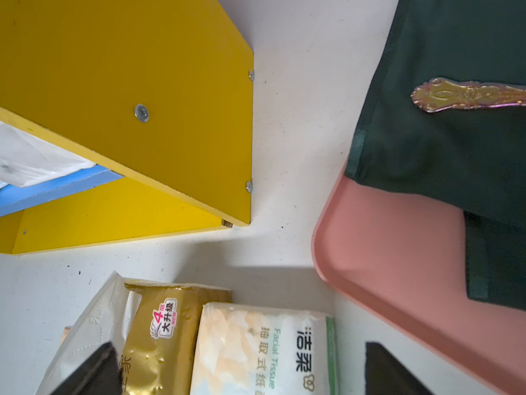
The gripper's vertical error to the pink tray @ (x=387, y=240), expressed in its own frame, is 1.2 inches down.
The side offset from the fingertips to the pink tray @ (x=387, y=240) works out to 4.1 inches to the right.
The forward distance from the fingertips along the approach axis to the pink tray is 4.2 inches.
